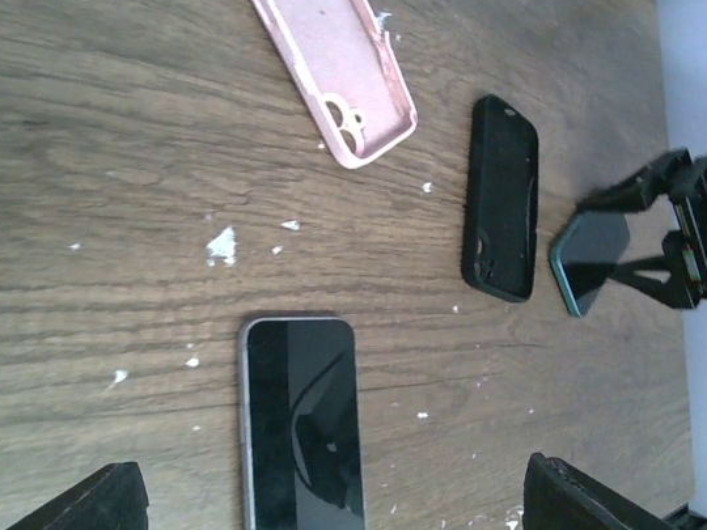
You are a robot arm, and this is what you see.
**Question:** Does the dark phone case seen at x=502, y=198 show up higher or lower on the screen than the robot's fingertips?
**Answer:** Higher.

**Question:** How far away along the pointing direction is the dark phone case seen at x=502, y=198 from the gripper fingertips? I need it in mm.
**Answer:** Approx. 318 mm.

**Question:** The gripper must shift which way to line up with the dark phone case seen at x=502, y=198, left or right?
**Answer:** right

